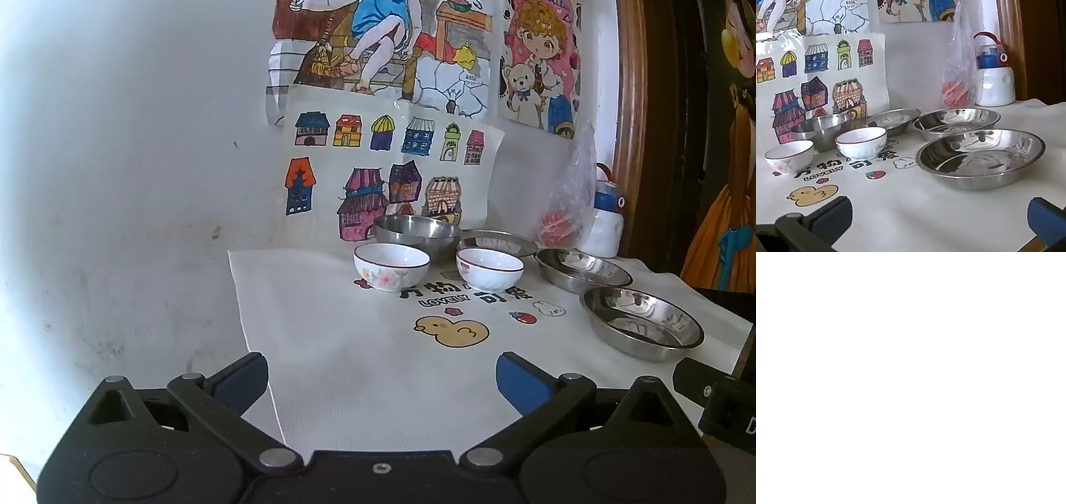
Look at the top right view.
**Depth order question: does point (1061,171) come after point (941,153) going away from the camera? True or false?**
false

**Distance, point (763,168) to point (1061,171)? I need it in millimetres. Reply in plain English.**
Best guess: 489mm.

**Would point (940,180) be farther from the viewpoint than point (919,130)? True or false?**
false

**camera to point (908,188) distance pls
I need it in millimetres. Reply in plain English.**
It's 334mm away.

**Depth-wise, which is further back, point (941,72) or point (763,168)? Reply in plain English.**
I think point (941,72).

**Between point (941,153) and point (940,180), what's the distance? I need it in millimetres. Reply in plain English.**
I get 72mm.

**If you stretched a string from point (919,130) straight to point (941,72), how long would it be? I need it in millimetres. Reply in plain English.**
~308mm

